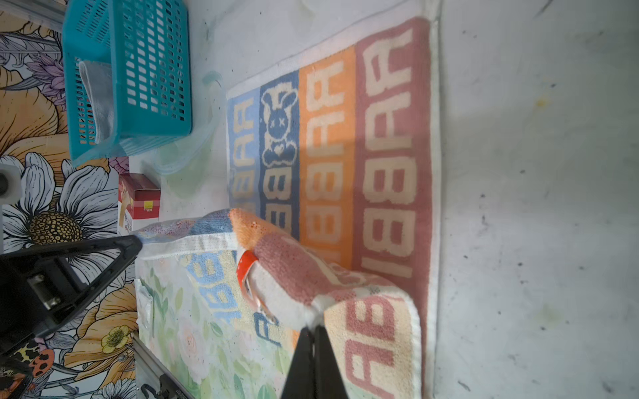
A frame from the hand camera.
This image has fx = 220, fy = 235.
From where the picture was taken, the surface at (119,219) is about 492 millimetres away.
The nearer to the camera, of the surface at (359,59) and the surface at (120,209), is the surface at (359,59).
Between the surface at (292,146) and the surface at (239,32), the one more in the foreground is the surface at (292,146).
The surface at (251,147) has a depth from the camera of 280 millimetres.
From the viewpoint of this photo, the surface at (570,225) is 123 millimetres away.
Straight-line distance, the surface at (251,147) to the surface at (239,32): 140 millimetres.
